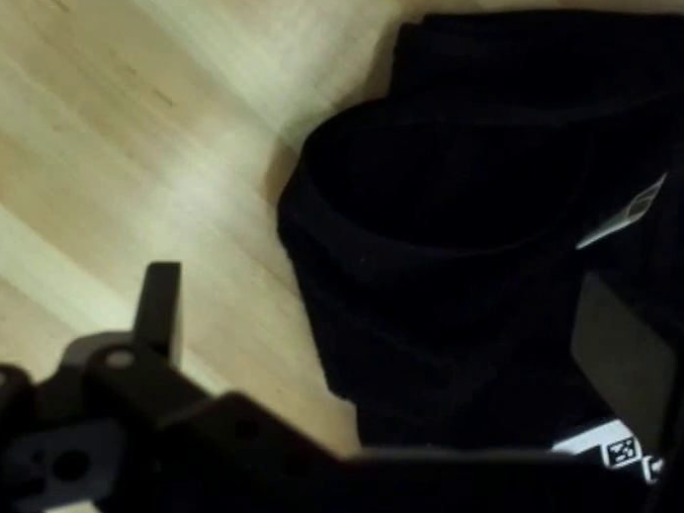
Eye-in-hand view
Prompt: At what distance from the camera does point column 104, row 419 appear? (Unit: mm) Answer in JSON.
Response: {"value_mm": 106}

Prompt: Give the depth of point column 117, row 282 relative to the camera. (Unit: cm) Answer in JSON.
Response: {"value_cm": 33.6}

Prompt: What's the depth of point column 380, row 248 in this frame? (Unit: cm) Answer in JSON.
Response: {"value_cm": 29.3}

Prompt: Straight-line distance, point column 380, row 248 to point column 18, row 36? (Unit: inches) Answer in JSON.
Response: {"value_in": 6.9}

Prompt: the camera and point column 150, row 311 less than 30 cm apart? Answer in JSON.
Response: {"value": true}

